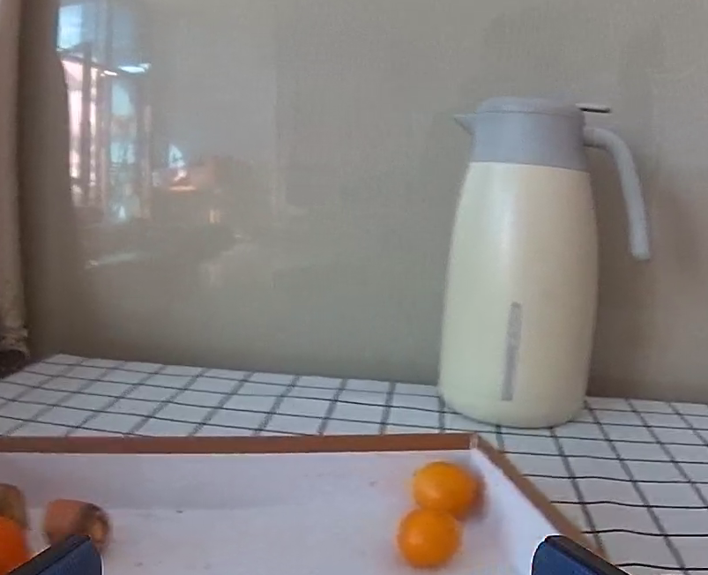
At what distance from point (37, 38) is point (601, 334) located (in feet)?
2.398

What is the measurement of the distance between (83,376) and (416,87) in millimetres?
447

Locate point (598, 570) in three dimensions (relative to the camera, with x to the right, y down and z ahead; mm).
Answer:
(46, 50, 107)

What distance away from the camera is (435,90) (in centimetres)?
65.4

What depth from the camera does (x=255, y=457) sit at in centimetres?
36.8

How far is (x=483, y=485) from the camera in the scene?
14.71 inches

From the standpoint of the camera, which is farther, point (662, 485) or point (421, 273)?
point (421, 273)

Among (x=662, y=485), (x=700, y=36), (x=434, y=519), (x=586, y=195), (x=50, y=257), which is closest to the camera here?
(x=434, y=519)

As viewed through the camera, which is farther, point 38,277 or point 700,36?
point 38,277

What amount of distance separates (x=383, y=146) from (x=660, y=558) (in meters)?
0.474

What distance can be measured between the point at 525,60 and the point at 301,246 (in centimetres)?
30.6

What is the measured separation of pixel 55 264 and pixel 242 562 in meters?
0.545

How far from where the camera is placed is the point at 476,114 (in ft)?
1.809

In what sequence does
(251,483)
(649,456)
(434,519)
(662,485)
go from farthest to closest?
1. (649,456)
2. (662,485)
3. (251,483)
4. (434,519)

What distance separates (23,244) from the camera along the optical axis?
73.5cm

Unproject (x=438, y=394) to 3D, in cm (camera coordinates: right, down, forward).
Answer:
(8.1, 10.1, 62.1)

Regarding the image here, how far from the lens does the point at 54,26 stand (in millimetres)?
697

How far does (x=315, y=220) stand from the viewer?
27.02 inches

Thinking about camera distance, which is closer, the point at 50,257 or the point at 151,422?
the point at 151,422

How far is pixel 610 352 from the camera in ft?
2.158

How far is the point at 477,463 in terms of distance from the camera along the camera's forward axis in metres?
0.384

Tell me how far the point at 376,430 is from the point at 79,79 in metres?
0.526

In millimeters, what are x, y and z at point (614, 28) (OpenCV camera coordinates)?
(272, -278, 618)
